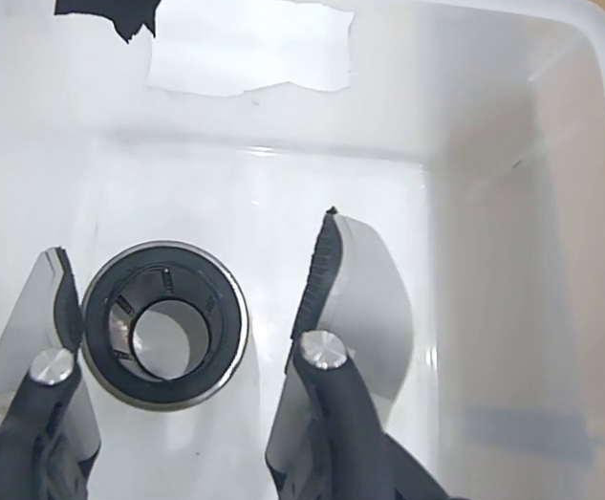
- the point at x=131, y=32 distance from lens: 151 millimetres
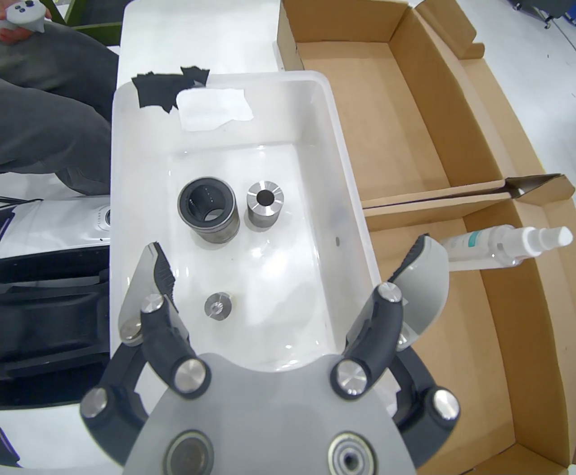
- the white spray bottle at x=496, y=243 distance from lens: 183 millimetres
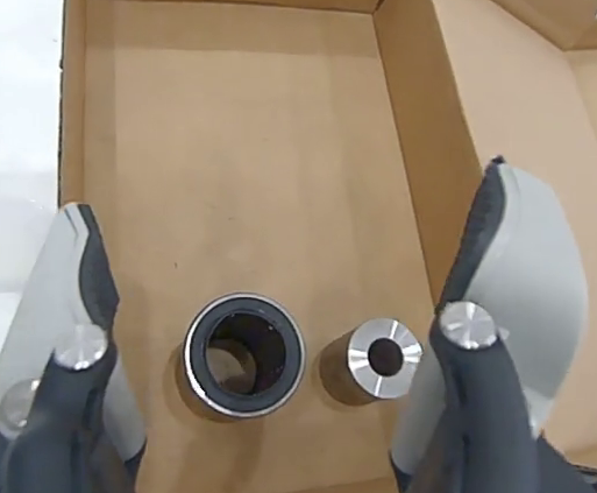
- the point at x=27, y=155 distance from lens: 315 millimetres
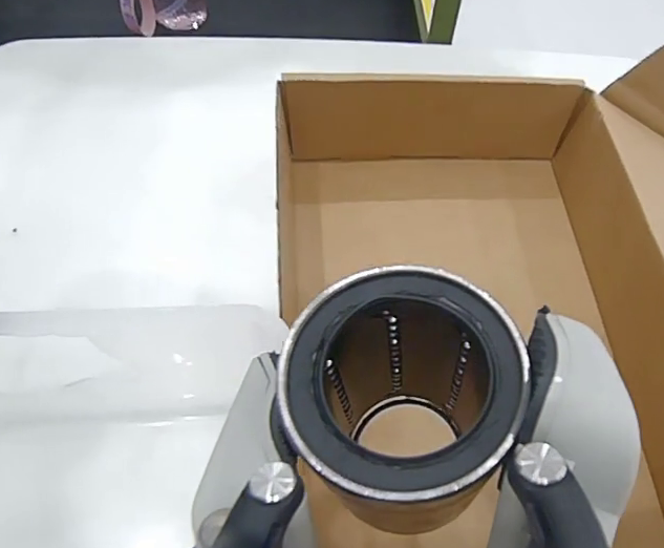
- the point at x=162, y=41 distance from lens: 479 millimetres
